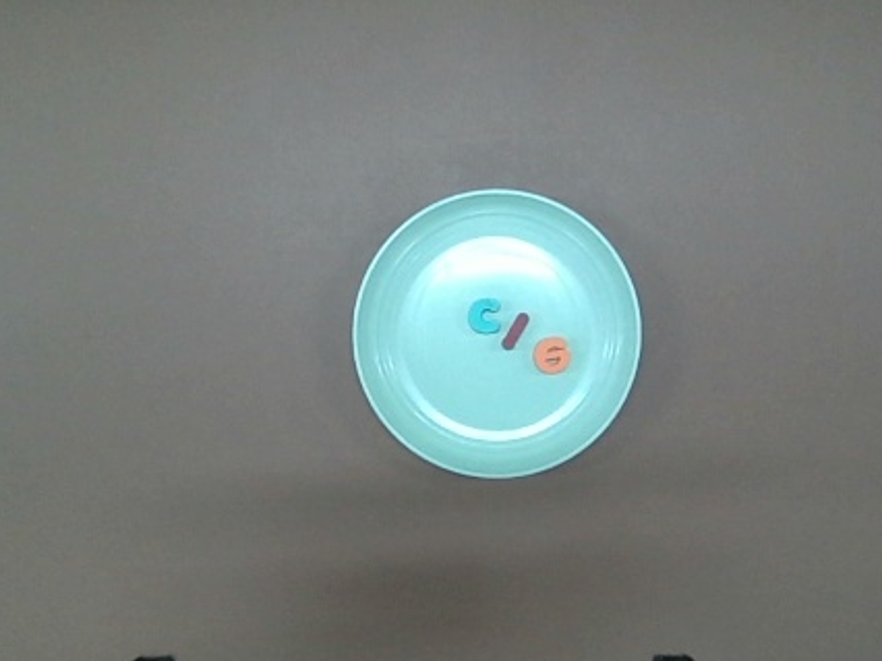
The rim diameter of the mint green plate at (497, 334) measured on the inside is 18 centimetres.
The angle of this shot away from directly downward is 3 deg.
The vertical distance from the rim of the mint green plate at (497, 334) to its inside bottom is 2 centimetres.
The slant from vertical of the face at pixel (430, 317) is 88 deg.
